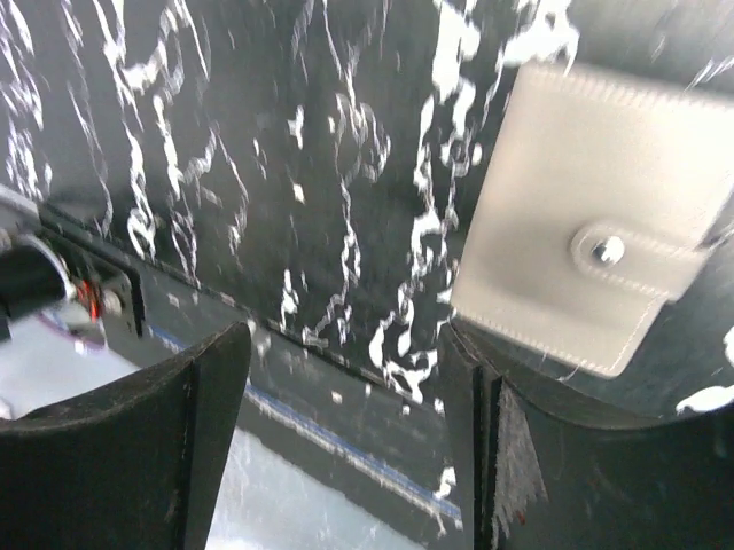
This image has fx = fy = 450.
From the lens, the spot at <555, 455> is about 64 mm away.
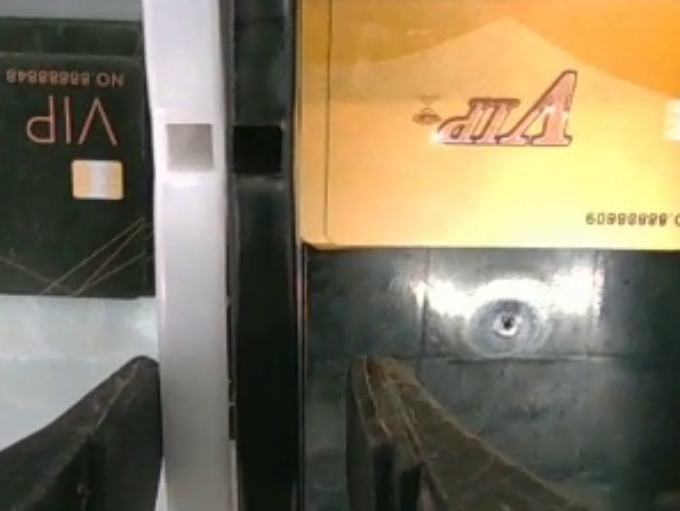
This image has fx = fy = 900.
From the lens, the spot at <601, 489> is about 233 mm away.
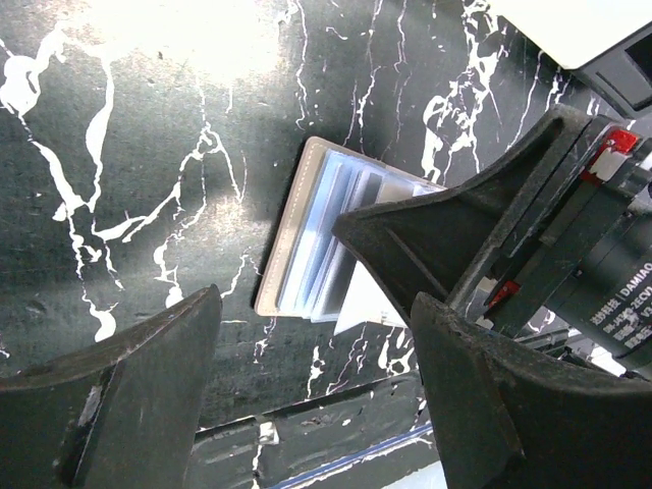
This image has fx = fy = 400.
From the lens, the spot at <97, 317> is about 186 mm away.
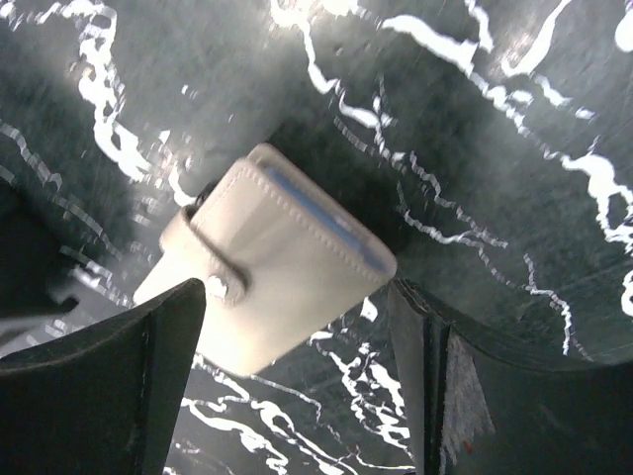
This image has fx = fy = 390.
From the lens, the spot at <577, 243> is about 147 mm away.
